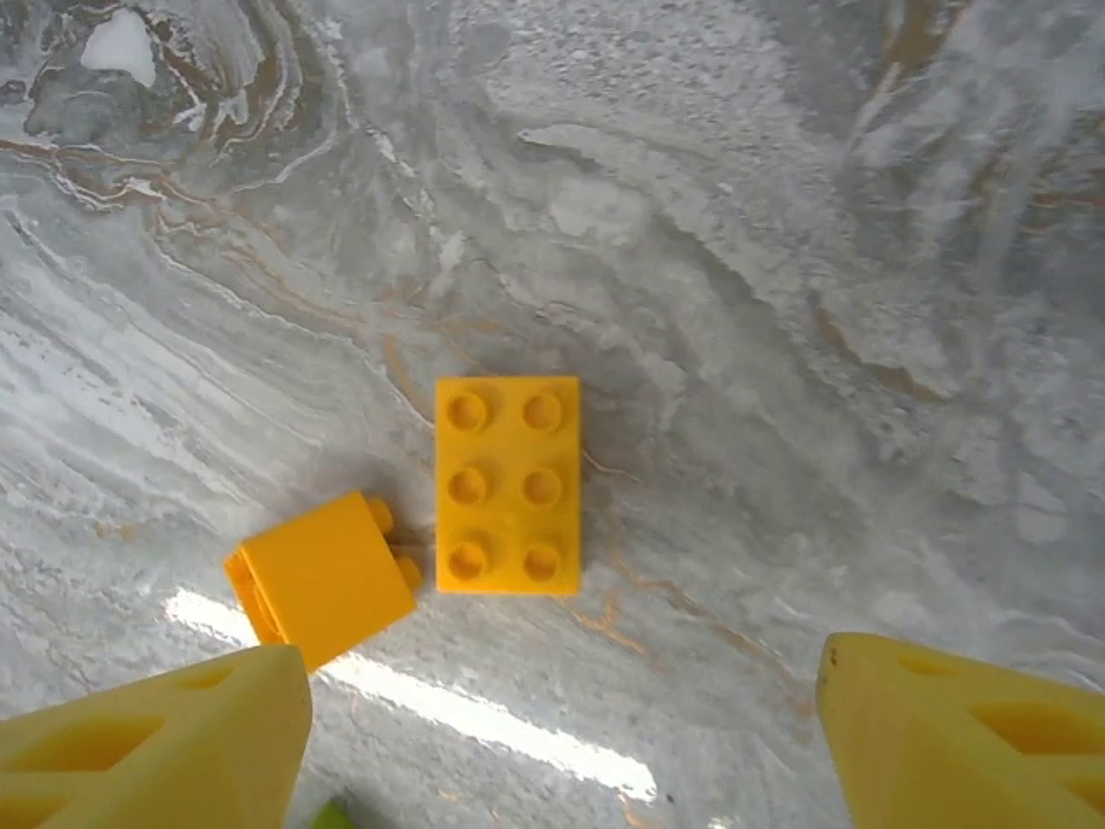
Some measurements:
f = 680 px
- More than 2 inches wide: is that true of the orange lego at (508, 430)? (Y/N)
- N
